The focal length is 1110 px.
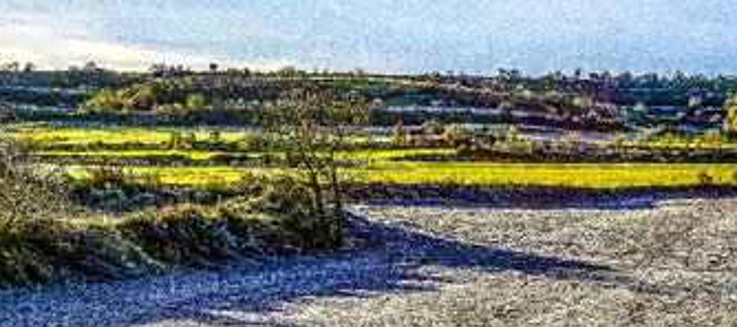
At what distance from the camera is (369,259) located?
33.5 m

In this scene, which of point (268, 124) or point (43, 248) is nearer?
point (43, 248)

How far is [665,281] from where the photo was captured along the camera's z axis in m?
30.9

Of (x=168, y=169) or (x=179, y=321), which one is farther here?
(x=168, y=169)

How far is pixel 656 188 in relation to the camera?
63412 mm

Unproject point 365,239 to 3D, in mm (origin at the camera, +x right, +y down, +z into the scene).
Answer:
(-128, 2542, 37344)

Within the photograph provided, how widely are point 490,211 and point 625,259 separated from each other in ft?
48.6

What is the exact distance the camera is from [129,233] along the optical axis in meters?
29.1

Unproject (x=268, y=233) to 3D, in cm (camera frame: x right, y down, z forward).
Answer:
(-306, 211, 3368)

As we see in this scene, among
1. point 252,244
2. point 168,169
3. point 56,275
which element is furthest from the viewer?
point 168,169

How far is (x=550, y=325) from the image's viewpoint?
22.8 m

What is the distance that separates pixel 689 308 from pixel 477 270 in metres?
6.93

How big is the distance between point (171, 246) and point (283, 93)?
30.5ft

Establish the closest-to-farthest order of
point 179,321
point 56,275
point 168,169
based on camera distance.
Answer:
point 179,321 → point 56,275 → point 168,169

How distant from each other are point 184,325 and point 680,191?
156ft

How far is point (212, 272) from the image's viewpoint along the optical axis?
2870 centimetres

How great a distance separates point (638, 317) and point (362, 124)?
47.7ft

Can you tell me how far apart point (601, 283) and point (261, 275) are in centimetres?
897

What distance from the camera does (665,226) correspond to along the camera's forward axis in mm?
45954

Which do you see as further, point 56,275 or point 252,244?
point 252,244

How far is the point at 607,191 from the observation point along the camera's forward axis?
59827mm

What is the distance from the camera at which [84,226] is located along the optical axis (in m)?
28.2

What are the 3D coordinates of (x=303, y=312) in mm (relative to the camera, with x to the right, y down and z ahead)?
(-1366, 3101, 23242)
